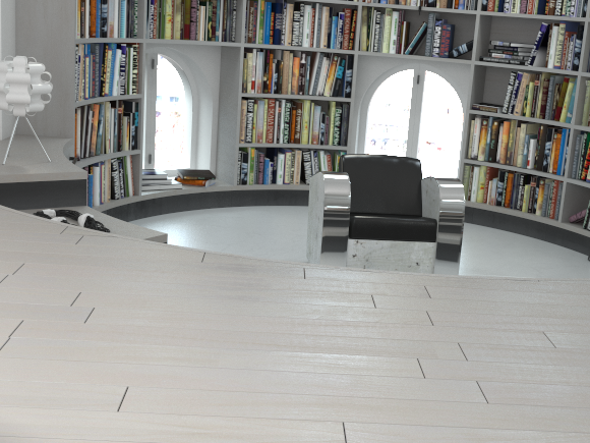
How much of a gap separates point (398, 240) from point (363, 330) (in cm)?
270

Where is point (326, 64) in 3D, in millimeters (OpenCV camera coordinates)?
(250, -1253, 7220)

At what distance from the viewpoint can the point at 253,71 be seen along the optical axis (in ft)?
23.2

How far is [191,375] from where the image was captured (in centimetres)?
210

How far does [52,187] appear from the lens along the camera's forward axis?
4.43 metres

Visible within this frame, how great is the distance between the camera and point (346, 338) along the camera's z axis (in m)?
2.41

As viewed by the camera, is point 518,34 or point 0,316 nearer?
point 0,316

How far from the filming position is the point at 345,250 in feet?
16.7

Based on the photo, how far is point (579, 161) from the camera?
21.3 feet

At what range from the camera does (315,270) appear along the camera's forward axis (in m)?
3.03

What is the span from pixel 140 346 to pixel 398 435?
730 mm

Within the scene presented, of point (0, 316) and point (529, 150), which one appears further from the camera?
point (529, 150)

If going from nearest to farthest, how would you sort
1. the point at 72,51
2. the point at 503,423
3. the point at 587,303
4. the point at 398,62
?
the point at 503,423
the point at 587,303
the point at 72,51
the point at 398,62

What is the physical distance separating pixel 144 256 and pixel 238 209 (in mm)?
4076

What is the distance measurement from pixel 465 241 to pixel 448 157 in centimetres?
2616

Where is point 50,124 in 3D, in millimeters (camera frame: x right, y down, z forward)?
(-1475, -584, 5531)

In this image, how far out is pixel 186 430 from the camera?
1.83 metres

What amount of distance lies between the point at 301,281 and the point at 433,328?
1.75ft

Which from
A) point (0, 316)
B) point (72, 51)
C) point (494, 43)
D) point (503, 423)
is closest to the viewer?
point (503, 423)

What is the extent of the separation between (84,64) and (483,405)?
14.1 feet

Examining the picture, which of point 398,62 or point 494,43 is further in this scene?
point 398,62

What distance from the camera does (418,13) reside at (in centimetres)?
737

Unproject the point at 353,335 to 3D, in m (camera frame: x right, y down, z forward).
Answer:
(0.16, 0.31, 2.43)
